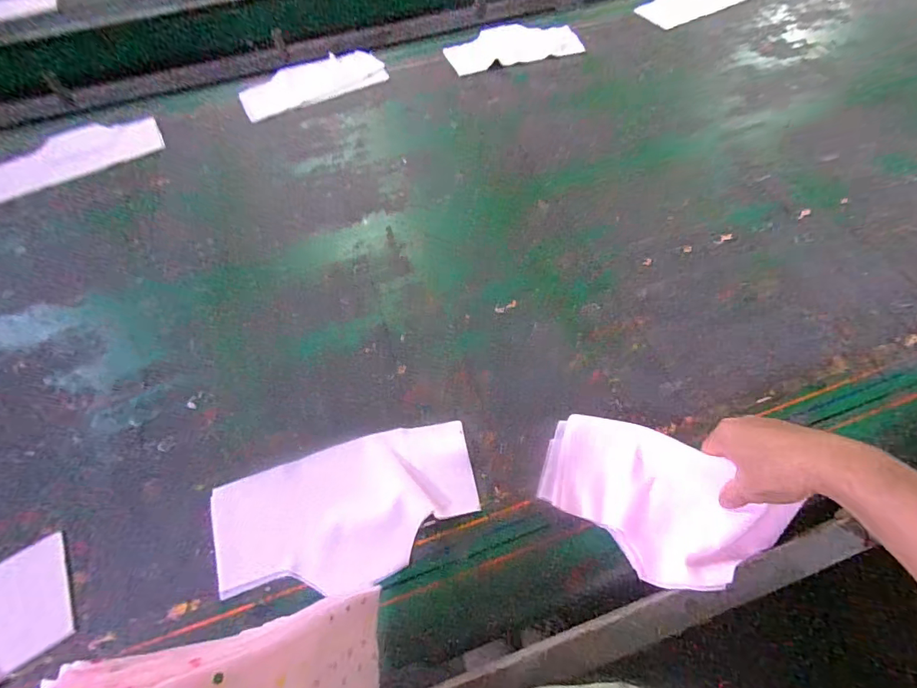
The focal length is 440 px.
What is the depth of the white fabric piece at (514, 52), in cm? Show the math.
Opposite edges: (445, 58), (575, 33)
Actual size ≈ 31.7 cm
Apparent size = √((575 − 445)² + (58 − 33)²) = 132 px
Depth = focal length × actual size / apparent size = 440 × 31.7 / 132 = 105.7 cm
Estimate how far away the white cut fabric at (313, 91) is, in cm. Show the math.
Opposite edges: (242, 105), (382, 61)
Actual size ≈ 34.4 cm
Apparent size = √((382 − 242)² + (105 − 61)²) = 147 px
Depth = focal length × actual size / apparent size = 440 × 34.4 / 147 = 103.0 cm
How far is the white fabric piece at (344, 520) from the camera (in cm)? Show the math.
Opposite edges: (214, 557), (474, 480)
Actual size ≈ 32.0 cm
Apparent size = √((474 − 214)² + (557 − 480)²) = 271 px
Depth = focal length × actual size / apparent size = 440 × 32.0 / 271 = 52.0 cm
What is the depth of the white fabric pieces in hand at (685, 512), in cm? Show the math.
Opposite edges: (557, 423), (773, 546)
Actual size ≈ 28.2 cm
Apparent size = √((773 − 557)² + (546 − 423)²) = 249 px
Depth = focal length × actual size / apparent size = 440 × 28.2 / 249 = 49.8 cm
